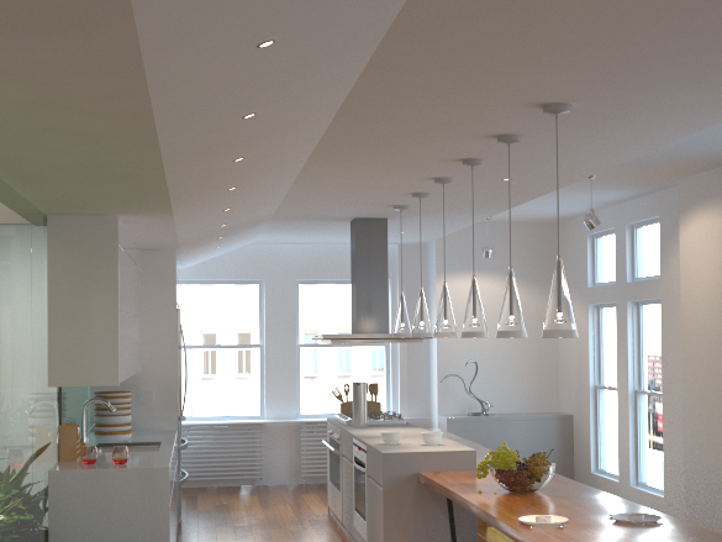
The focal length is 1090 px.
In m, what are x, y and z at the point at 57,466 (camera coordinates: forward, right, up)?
(6.43, -1.78, -1.15)

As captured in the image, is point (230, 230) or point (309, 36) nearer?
point (309, 36)

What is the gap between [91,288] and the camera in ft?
20.7

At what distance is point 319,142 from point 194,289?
6301 mm

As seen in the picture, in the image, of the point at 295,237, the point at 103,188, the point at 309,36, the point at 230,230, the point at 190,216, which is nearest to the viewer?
the point at 309,36

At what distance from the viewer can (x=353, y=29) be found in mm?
3319

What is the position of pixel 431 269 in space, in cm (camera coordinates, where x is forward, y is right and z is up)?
(1148, 74, 1)

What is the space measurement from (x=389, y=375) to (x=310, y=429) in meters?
1.04

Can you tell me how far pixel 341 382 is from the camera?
11704mm

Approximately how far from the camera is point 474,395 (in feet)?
36.2

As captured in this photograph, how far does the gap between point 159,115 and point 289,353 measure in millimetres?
8093

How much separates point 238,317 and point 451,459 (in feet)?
17.2

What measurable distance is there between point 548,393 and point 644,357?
201 cm

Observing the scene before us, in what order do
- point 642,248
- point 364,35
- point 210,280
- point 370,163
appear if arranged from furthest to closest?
point 210,280, point 642,248, point 370,163, point 364,35

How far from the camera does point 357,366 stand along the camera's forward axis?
1174cm

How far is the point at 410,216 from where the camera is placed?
29.5 ft

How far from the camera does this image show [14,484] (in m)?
5.11

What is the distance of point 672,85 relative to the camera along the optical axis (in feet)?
14.2

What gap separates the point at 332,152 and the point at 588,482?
5.92 meters

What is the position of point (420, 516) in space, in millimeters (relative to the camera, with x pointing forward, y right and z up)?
(6726, 367, -1522)

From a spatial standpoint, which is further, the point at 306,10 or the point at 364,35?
the point at 364,35

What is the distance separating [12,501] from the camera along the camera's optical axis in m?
5.07

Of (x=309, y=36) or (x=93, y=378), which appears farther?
(x=93, y=378)
